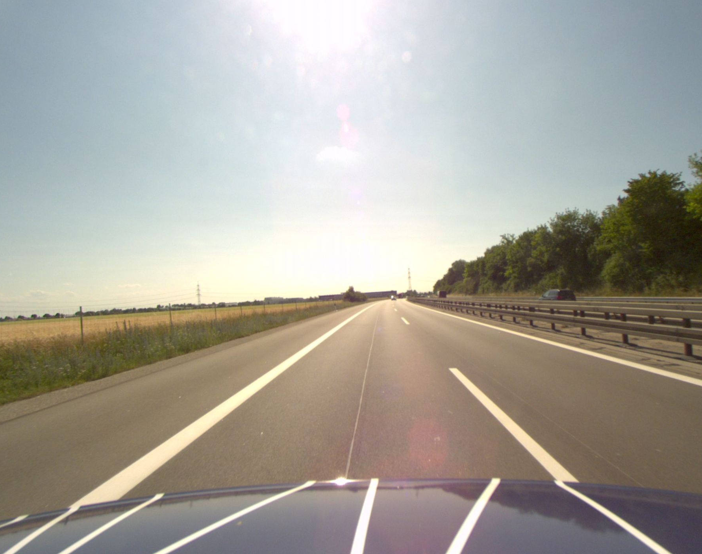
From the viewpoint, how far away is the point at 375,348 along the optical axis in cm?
1140

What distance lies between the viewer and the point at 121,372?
907 cm

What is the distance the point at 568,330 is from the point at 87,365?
50.7ft

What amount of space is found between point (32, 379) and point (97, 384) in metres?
1.09

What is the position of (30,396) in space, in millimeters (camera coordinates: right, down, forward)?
(-5824, 2206, 6842)

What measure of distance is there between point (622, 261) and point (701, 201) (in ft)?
36.0

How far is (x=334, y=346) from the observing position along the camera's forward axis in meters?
12.0

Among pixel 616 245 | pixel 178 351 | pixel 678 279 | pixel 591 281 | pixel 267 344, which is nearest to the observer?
pixel 178 351

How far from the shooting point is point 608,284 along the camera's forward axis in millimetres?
37511

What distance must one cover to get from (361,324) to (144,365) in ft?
42.4

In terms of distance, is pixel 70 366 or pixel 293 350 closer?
pixel 70 366

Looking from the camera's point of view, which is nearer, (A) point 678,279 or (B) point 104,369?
(B) point 104,369

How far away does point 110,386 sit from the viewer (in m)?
7.82

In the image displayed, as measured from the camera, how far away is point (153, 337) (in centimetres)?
1288

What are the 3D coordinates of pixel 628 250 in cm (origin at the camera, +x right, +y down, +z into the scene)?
(2841, -262, 3486)

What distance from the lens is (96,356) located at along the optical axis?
9.86 m

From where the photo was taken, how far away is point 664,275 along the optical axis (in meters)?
29.1

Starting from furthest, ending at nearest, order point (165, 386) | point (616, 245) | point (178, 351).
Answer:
point (616, 245)
point (178, 351)
point (165, 386)

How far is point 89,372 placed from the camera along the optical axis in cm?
867

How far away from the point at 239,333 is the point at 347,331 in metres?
4.83

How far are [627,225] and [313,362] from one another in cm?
3596

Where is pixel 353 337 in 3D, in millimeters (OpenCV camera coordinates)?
(145, 2478, 14402)

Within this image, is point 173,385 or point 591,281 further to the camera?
point 591,281
